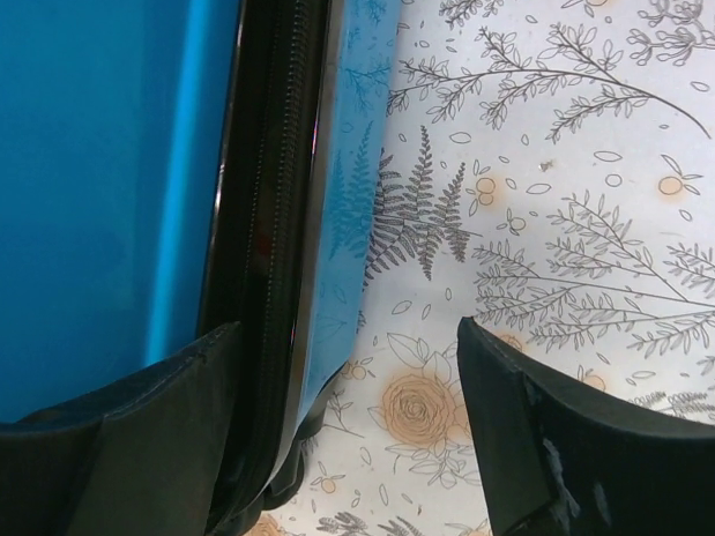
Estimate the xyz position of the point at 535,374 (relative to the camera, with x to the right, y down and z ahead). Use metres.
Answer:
(0.038, 0.023, 0.097)

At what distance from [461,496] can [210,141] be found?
0.218 m

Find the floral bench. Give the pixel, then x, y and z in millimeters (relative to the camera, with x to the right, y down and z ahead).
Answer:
[561,165], at (95, -48, 212)

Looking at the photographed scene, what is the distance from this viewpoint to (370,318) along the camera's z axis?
0.251 m

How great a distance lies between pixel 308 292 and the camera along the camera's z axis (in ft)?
0.463

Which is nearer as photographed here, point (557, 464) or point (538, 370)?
point (557, 464)

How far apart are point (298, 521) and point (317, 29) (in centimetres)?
27.3

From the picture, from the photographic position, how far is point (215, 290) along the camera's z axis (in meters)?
0.143

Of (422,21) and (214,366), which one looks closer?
(214,366)

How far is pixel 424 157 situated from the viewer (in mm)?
233

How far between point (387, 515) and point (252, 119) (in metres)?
0.230

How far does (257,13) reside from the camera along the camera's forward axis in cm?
13.7

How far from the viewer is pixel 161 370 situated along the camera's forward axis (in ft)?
0.326

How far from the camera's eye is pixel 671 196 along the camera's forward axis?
199 millimetres

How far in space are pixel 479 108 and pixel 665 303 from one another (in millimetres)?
124

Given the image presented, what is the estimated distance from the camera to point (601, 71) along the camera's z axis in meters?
0.203

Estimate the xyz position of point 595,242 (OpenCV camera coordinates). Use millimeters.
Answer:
(110, -12, 210)

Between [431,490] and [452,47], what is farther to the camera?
[431,490]
